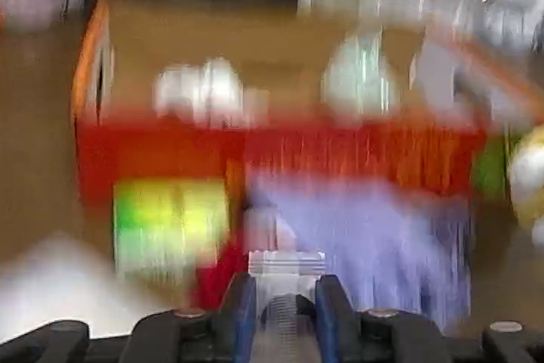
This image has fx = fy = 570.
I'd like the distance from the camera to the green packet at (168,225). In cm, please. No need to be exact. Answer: 30 centimetres.
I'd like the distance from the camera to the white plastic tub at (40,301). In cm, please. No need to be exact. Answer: 21 centimetres.
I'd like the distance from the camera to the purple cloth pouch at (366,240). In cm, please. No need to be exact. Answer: 28 centimetres.
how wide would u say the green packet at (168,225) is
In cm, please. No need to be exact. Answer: 6 centimetres.
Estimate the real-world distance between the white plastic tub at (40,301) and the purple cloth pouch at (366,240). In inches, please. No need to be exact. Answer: 6 inches.
